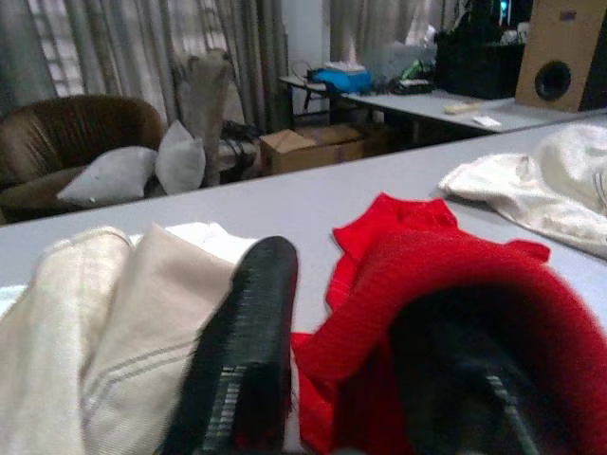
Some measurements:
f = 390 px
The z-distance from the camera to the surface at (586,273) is 0.413 m.
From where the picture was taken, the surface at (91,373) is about 0.167 m away.
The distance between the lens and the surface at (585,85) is 1.013 m.
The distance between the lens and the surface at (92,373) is 0.166 m.
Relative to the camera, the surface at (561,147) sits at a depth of 0.602 m.
